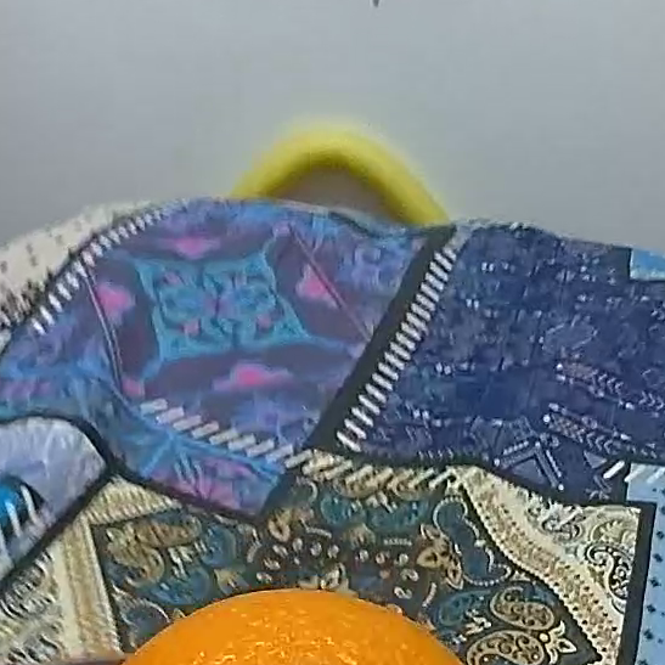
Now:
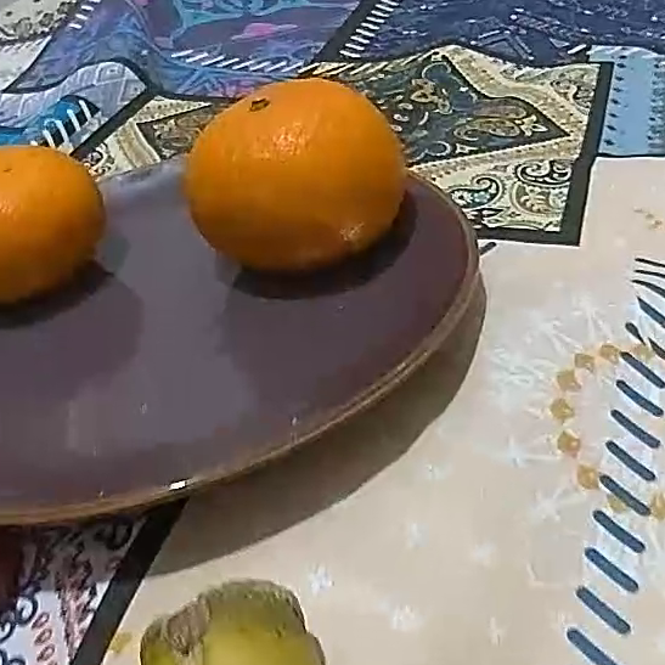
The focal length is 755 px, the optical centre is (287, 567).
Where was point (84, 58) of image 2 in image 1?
[39, 398]
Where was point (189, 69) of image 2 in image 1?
[158, 435]
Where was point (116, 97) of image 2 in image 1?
[68, 485]
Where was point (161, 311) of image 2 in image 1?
out of view
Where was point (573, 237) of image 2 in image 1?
out of view
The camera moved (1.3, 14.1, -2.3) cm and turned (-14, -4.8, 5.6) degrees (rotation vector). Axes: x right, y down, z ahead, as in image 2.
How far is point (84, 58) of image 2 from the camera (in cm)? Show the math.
Match in image 1: (39, 398)
Lens distortion: too large to triangulate
Estimated depth ≈ 36.1 cm
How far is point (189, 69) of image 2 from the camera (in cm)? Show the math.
Match in image 1: (158, 435)
Lens distortion: too large to triangulate
Estimated depth ≈ 36.3 cm
